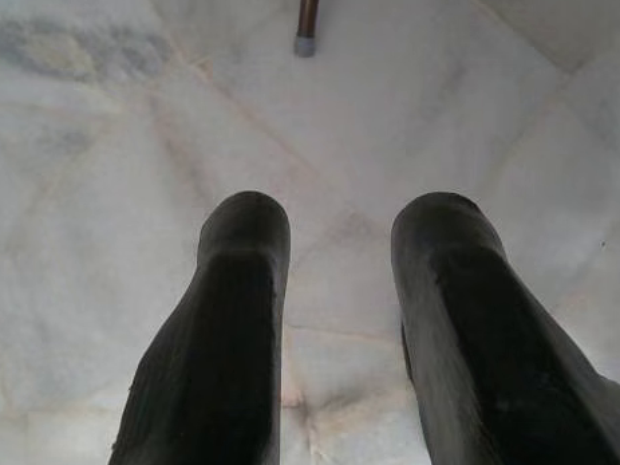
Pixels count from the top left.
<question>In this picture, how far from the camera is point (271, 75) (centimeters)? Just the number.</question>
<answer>66.3</answer>
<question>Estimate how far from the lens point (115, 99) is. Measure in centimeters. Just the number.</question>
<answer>68.9</answer>
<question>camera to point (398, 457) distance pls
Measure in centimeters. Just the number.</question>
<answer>64.7</answer>
